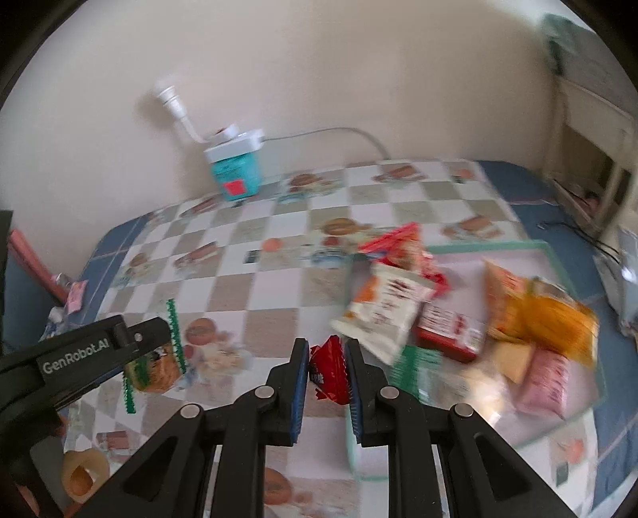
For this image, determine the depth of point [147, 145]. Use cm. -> 40.8 cm
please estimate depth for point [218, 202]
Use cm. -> 48.7 cm
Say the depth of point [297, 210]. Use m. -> 0.404 m
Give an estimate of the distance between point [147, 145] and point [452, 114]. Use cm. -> 69.3 cm
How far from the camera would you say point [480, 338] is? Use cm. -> 19.2 cm
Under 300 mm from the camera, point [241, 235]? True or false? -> false
